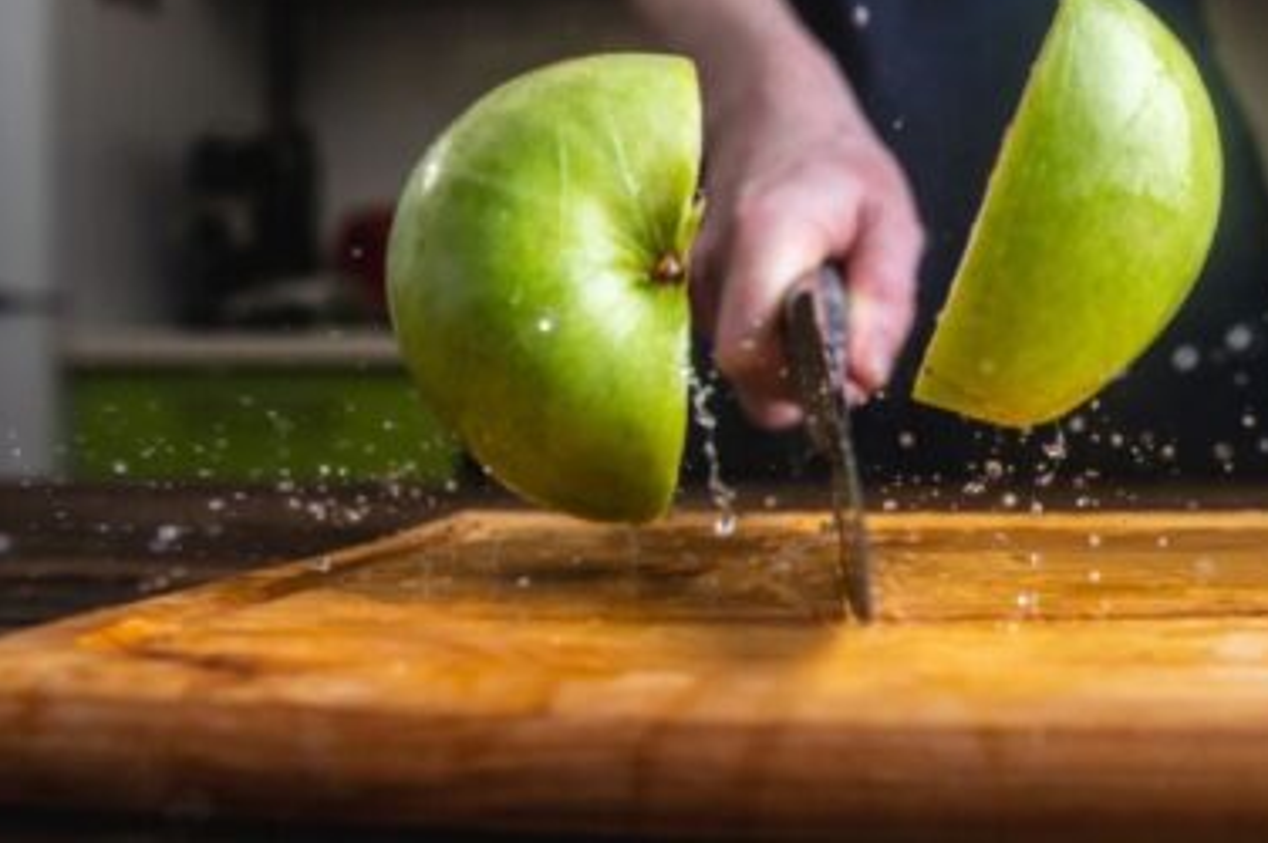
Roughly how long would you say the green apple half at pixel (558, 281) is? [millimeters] 83 millimeters
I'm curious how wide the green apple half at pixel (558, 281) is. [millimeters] 56 millimeters
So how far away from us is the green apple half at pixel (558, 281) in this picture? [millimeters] 634 millimeters
